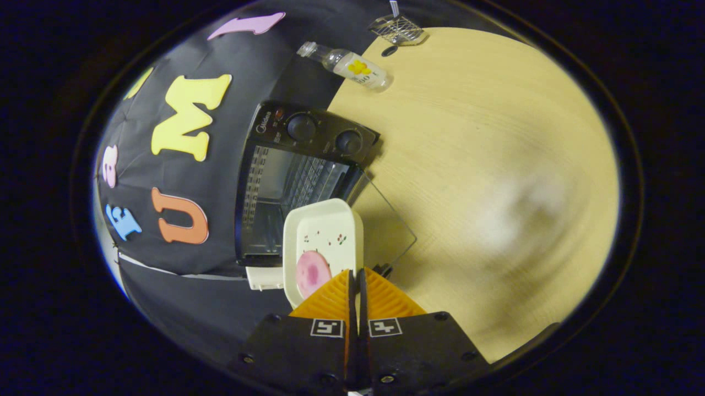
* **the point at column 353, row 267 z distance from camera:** 5.3 in
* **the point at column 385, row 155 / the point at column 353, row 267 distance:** 8.0 in
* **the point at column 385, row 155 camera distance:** 10.6 in
